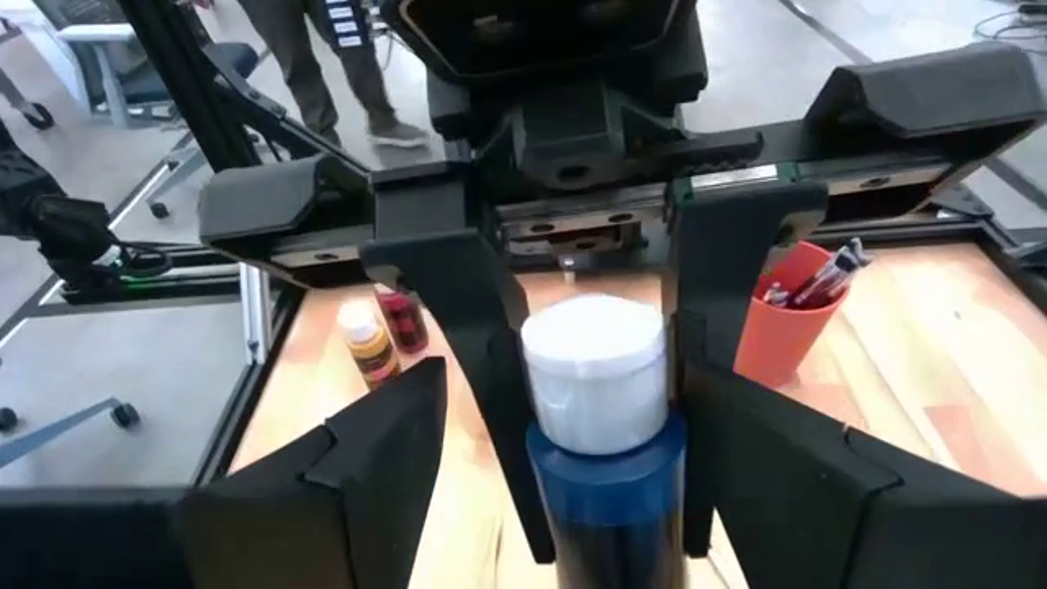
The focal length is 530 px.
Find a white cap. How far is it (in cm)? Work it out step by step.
Pixel: (357, 324)
Edges: (349, 301), (365, 341)
Size in the image = √((365 − 349)² + (341 − 301)²) = 43 px
Physical size ≈ 3.4 cm
Distance from the camera = focal length × physical size / size in the image = 530 × 3.4 / 43 = 41.9 cm
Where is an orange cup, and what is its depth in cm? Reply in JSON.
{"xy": [782, 329], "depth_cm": 38.2}
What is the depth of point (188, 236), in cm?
222.8
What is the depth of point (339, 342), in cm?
53.8
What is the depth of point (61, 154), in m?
2.930
